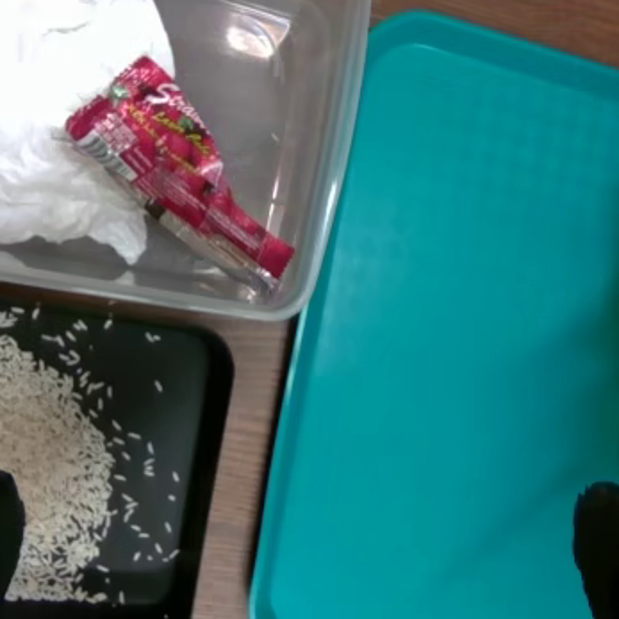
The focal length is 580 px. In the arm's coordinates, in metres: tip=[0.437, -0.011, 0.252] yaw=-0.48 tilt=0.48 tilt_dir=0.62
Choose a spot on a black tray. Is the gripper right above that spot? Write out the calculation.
Black tray: pixel (143, 352)
Where the gripper would land: (201, 341)
Gap right in the picture ≈ -0.033 m
Gap up in the picture ≈ -0.006 m
Picture right, in the arm's axes = (cos(yaw), sin(yaw)) = (cos(-0.48), sin(-0.48)) = (0.887, -0.462)
Picture up, in the arm's axes = (-sin(yaw), cos(yaw)) = (0.462, 0.887)
Move = gap right * picture right + gap up * picture up = -0.033 * (0.887, -0.462) + (-0.006) * (0.462, 0.887) = (-0.032, 0.010) m
Goal = tip + move = (0.437, -0.011) + (-0.032, 0.010) = (0.405, -0.001) m
Length of the move = sqrt((-0.032)^2 + 0.010^2) = 0.034 m
Lined up (within 0.02 m)? 0.034 >= 0.02, so no
